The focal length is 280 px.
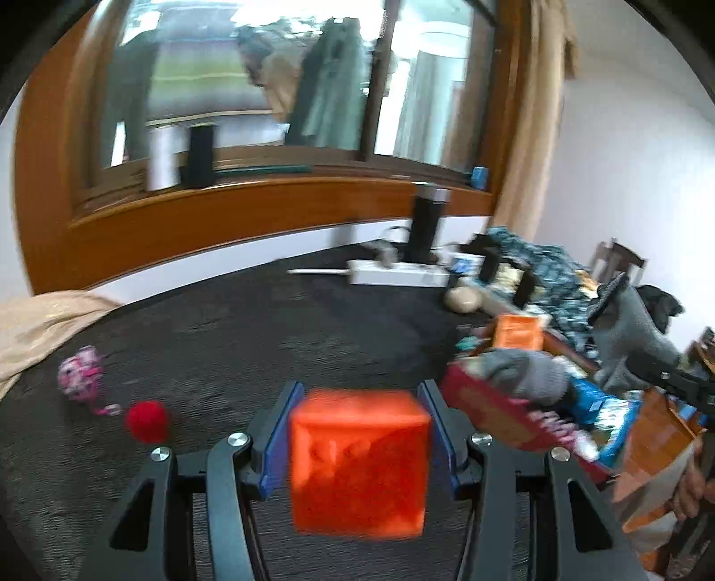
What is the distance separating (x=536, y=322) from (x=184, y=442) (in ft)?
1.40

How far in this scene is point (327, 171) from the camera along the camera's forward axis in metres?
0.56

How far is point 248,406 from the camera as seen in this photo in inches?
9.82

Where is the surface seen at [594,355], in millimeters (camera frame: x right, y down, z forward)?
(494, 87, 425)

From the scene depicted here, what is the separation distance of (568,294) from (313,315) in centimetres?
63.6

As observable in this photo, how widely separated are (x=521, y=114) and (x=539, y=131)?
4.70 inches

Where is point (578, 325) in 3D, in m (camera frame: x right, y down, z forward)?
(0.476, 0.024, 0.465)

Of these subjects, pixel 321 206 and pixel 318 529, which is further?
pixel 321 206

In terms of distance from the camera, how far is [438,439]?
82 mm

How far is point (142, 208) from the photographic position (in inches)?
11.72

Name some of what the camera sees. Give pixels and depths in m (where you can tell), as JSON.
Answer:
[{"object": "dark carpet", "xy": [250, 322], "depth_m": 0.354}, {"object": "fuzzy red ball", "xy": [148, 421], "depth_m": 0.176}, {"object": "translucent orange plastic cube", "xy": [358, 461], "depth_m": 0.086}, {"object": "orange box", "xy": [519, 333], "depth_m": 0.318}, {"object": "small pink-and-white patterned toy", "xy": [79, 372]}, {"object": "red box", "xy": [487, 402], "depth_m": 0.244}]

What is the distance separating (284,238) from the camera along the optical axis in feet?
1.74

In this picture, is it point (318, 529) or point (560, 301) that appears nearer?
point (318, 529)

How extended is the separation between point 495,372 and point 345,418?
20.2cm

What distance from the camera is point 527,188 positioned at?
3.464 feet

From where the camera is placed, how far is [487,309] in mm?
479

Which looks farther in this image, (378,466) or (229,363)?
(229,363)

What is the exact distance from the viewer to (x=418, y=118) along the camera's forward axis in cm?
80.2
